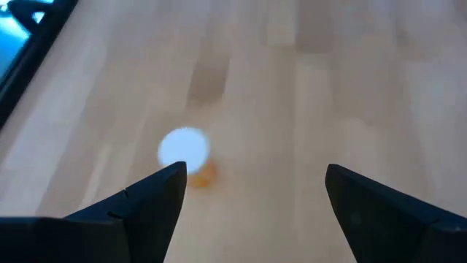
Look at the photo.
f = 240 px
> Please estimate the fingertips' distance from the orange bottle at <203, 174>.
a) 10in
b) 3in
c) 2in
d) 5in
d
